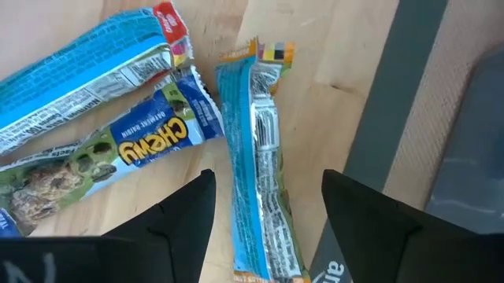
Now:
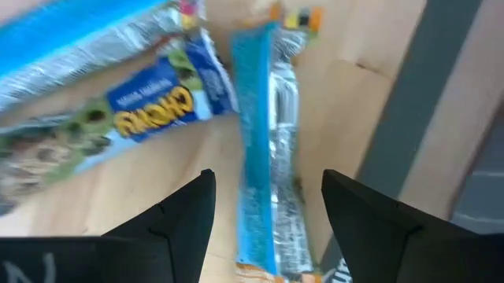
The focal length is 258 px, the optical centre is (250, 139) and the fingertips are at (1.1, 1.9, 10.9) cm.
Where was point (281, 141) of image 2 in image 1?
[265, 162]
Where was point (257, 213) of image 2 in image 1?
[247, 225]
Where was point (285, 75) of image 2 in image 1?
[265, 103]
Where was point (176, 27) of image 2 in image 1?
[168, 66]
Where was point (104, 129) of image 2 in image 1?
[110, 158]
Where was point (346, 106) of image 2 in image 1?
[324, 123]
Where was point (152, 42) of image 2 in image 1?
[147, 79]
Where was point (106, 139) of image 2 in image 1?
[112, 166]
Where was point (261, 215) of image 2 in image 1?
[251, 227]
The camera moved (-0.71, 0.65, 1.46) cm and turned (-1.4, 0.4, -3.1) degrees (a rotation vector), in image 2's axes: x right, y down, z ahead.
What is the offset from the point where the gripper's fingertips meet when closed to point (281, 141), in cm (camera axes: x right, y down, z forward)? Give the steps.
In image 1: (265, 162)
Lens distortion: small
Corrected for the turn = (265, 162) rotated by (1.4, -0.4, 3.1) degrees = (262, 156)
Parallax in x = 262 - 281 = -19 px
Pixels from centre = 262 - 250 = 12 px
Depth = (focal length · move right - pixels from centre · move ahead) / parallax = (258 · (-0.71) - 12 · 1.46) / (-19) = (-183.18 - 17.52) / (-19) = -200.7 / (-19) = 10.6 cm
Right of the camera = (x - centre x) · depth / focal length = (281 - 250) · 10.6 / 258 = 1.3 cm
Down from the camera = (y - centre y) · depth / focal length = (141 - 139) · 10.6 / 258 = 0.1 cm
Offset = (right, down, depth) - fingertips = (1.3, 0.1, 10.6) - (1.1, 1.9, 10.9) = (0.2, -1.8, -0.3) cm
If I closed now, would that point be between the fingertips? maybe
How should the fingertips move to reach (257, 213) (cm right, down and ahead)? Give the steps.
In image 1: (247, 225)
Lens distortion: small
Corrected for the turn = (247, 225) rotated by (1.4, -0.4, 3.1) degrees = (241, 218)
Parallax in x = 241 - 257 = -16 px
Pixels from centre = 241 - 250 = -9 px
Depth = (focal length · move right - pixels from centre · move ahead) / parallax = (258 · (-0.71) - (-9) · 1.46) / (-16) = (-183.18 - (-13.14)) / (-16) = -170.04 / (-16) = 10.6 cm
Right of the camera = (x - centre x) · depth / focal length = (257 - 250) · 10.6 / 258 = 0.3 cm
Down from the camera = (y - centre y) · depth / focal length = (213 - 139) · 10.6 / 258 = 3.0 cm
Offset = (right, down, depth) - fingertips = (0.3, 3.0, 10.6) - (1.1, 1.9, 10.9) = (-0.8, 1.1, -0.3) cm
If I closed now, would that point be between the fingertips? yes
